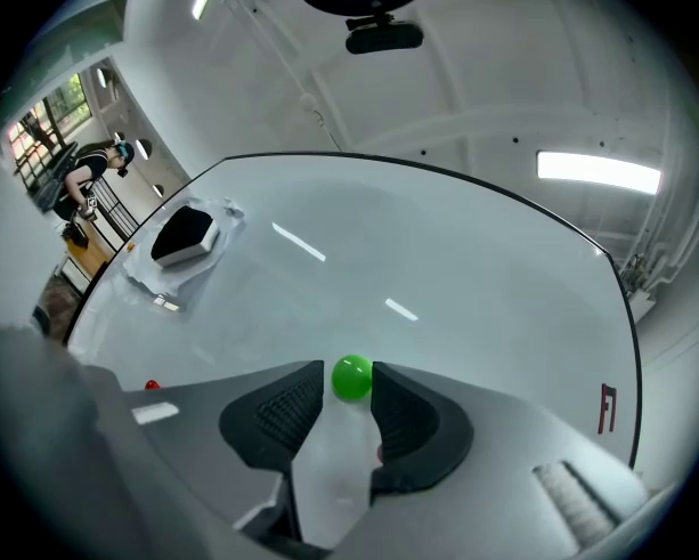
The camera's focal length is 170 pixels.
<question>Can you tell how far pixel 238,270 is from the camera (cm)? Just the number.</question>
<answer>17.3</answer>
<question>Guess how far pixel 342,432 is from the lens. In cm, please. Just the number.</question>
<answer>9.3</answer>
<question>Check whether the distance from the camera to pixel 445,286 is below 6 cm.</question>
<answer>no</answer>
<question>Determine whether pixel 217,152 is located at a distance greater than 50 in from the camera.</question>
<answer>yes</answer>
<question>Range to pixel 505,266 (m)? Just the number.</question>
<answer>0.153</answer>
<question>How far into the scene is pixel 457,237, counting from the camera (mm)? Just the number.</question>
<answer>178</answer>
